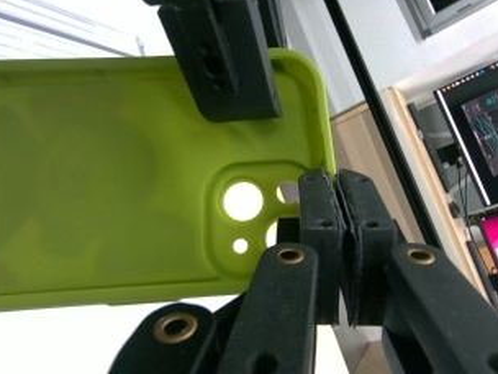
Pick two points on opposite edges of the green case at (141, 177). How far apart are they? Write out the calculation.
Real size: about 6.6 cm
Edges: (137, 60), (147, 301)
Apparent size = sqrt((147 - 137)^2 + (301 - 60)^2) = 241 px
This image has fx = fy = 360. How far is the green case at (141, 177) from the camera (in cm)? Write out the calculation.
Distance = focal length * real size / apparent size = 360 * 6.6 / 241 = 9.9 cm
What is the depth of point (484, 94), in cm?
164.6
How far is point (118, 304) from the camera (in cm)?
9.2
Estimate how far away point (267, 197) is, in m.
0.10
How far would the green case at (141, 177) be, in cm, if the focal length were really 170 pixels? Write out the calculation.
Distance = focal length * real size / apparent size = 170 * 6.6 / 241 = 4.7 cm
